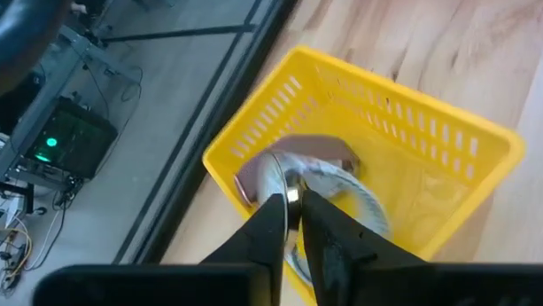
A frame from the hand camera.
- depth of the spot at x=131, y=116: 2.5m.
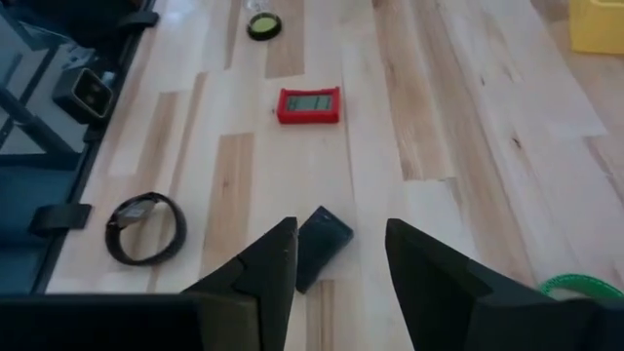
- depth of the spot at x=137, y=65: 0.4m.
